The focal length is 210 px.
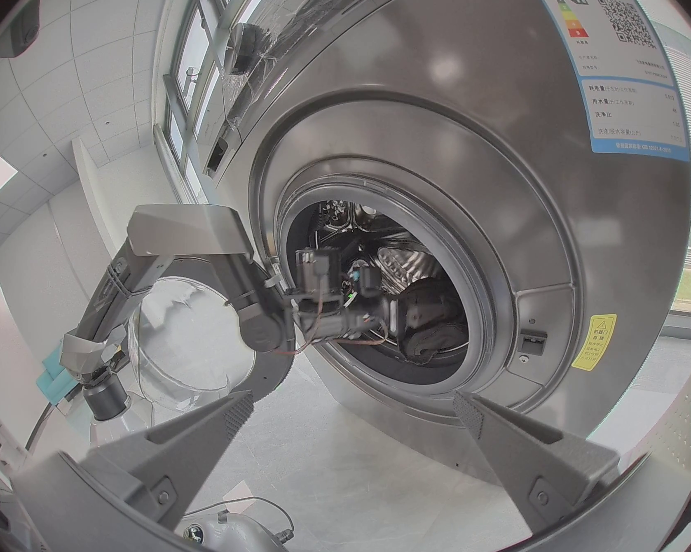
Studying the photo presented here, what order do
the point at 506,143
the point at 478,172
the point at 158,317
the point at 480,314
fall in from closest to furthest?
the point at 506,143 < the point at 478,172 < the point at 480,314 < the point at 158,317

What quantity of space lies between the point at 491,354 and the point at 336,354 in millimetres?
309

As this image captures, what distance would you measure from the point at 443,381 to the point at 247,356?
0.39 metres

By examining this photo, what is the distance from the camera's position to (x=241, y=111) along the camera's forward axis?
0.20m

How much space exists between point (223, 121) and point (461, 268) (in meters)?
0.33

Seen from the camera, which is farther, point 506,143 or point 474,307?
point 474,307

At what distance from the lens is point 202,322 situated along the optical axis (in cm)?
37.6

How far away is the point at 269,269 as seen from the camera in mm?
410

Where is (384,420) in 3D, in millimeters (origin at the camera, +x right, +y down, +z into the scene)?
(93, 344, 441)

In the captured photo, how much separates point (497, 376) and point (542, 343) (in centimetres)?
6.5

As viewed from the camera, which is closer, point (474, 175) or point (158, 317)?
point (474, 175)

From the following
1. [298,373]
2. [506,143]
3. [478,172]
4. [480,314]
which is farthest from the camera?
[298,373]

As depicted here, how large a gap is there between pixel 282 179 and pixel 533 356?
0.31 metres

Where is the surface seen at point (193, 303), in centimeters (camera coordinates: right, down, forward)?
(-29.1, 4.9, 35.8)

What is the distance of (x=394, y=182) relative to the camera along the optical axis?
15.5 cm

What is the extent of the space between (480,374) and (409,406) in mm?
182

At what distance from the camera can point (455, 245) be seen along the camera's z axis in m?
0.14

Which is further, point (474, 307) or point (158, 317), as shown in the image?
point (158, 317)

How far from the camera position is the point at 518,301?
5.16 inches

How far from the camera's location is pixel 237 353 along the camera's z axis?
41.3cm

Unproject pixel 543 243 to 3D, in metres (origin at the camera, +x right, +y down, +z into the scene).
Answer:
(0.119, -0.021, 0.099)

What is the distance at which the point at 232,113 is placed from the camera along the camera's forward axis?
208 millimetres

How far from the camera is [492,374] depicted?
0.17 meters
